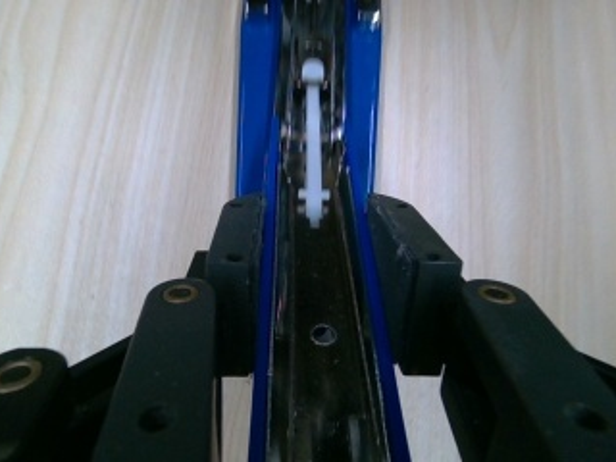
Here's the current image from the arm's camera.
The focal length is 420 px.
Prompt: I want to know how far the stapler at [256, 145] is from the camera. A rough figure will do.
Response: 15 cm

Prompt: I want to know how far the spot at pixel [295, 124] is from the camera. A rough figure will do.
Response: 13 cm

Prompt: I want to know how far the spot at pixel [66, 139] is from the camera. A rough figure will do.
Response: 16 cm

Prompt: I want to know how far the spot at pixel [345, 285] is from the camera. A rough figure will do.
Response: 9 cm

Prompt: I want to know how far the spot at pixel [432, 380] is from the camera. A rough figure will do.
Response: 14 cm

